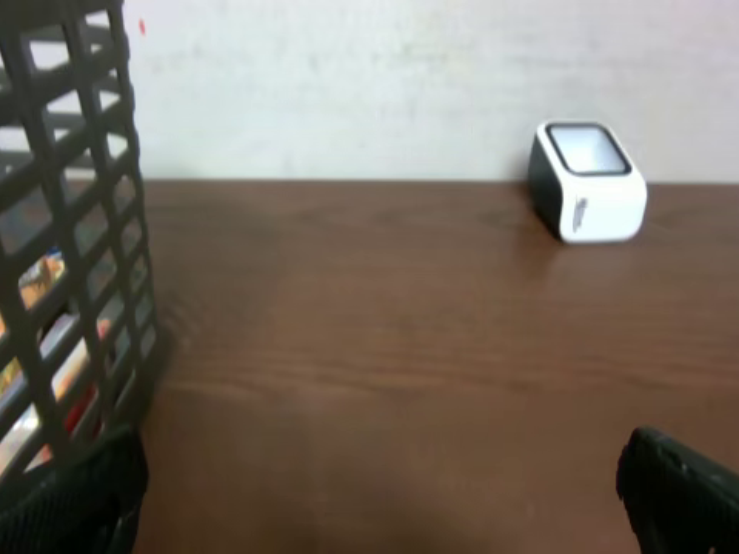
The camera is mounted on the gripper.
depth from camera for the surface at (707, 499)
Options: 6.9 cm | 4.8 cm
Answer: 6.9 cm
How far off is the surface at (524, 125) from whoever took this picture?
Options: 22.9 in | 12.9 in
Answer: 22.9 in
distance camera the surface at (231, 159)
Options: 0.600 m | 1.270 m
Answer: 0.600 m
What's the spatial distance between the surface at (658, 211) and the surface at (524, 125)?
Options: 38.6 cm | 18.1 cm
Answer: 18.1 cm
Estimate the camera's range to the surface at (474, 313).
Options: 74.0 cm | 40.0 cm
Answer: 40.0 cm
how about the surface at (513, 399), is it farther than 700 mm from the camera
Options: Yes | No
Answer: No
